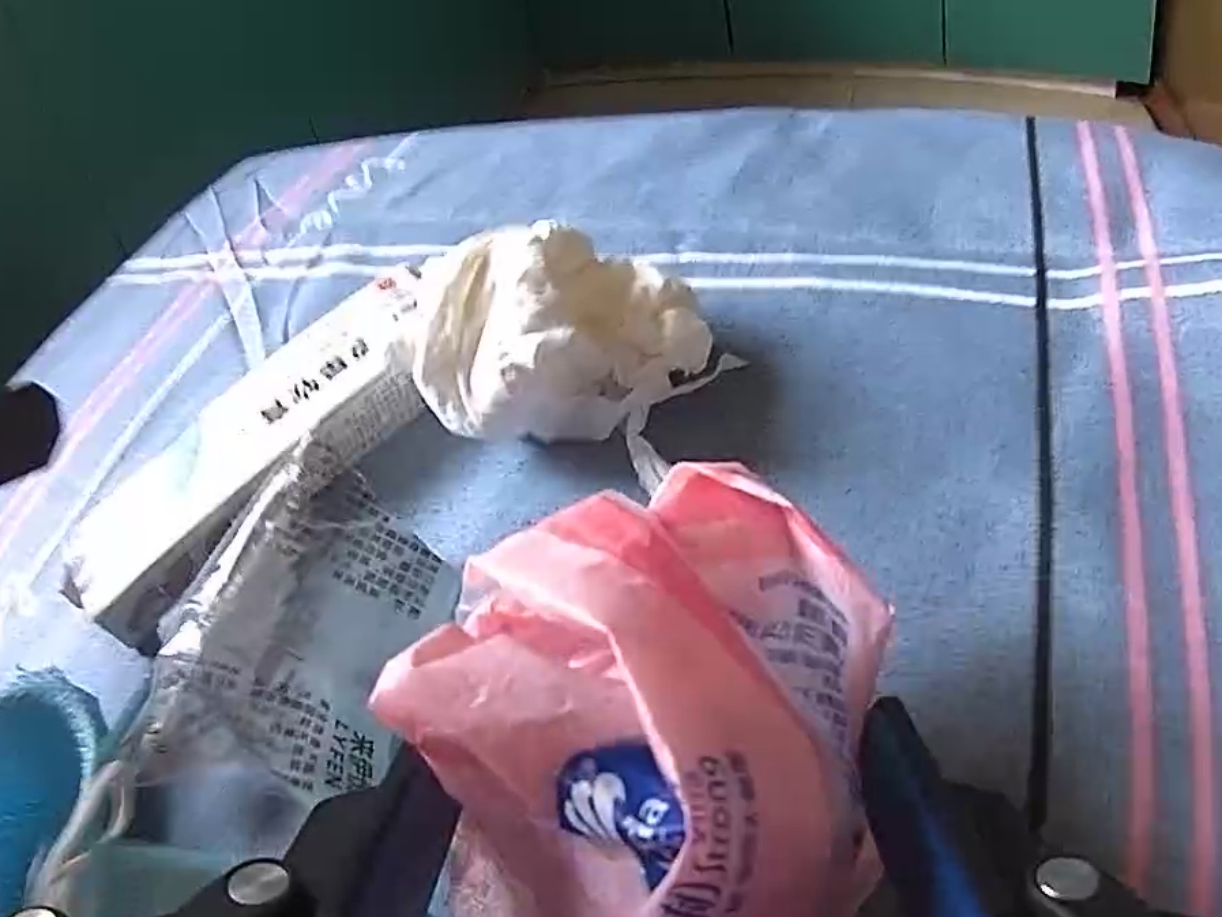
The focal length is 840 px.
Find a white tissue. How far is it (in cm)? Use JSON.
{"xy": [546, 338], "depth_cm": 17.6}
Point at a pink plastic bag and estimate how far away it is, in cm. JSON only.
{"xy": [638, 707], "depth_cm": 9.0}
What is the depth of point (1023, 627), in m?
0.16
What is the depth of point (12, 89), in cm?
55.9
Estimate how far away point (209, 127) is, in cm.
84.3
